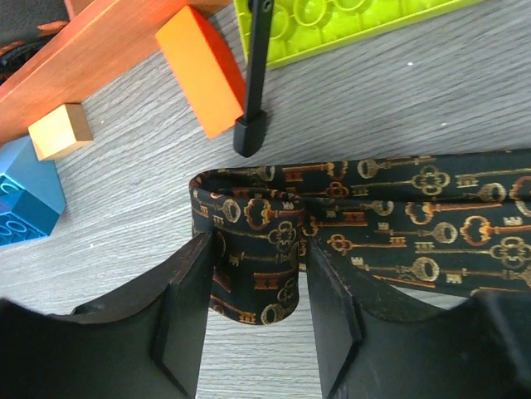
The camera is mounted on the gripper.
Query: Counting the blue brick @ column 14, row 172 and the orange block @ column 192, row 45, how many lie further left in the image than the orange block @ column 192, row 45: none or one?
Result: one
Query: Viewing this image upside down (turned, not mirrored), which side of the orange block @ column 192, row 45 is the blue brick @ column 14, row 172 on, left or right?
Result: right
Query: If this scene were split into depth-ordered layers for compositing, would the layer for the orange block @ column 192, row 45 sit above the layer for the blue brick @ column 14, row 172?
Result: yes
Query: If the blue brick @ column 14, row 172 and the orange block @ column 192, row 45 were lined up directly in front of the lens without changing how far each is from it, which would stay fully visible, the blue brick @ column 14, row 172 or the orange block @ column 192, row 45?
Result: the orange block
